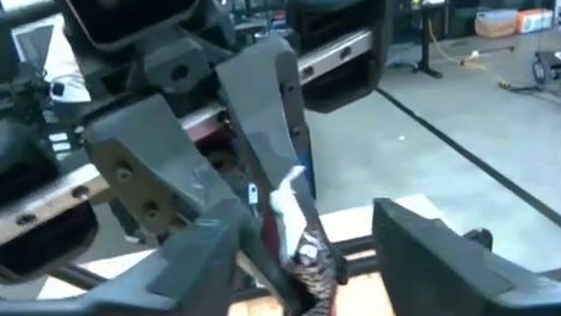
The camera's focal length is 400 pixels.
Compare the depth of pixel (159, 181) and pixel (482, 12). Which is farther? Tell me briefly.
Pixel (482, 12).

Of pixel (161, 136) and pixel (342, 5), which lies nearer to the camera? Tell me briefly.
pixel (161, 136)

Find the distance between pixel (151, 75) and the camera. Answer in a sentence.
I'd say 0.142 meters.

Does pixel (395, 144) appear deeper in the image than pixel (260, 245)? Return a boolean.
True

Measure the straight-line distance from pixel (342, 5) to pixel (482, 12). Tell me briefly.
roughly 5.356 meters

